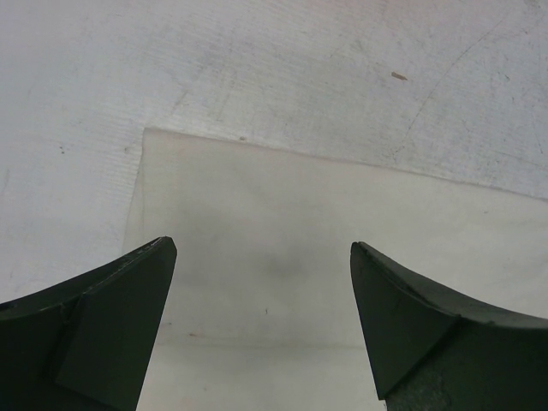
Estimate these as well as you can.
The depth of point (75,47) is 21.0 cm.
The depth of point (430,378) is 7.4 cm.
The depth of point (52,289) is 8.9 cm.
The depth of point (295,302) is 23.0 cm.
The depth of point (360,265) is 13.2 cm.
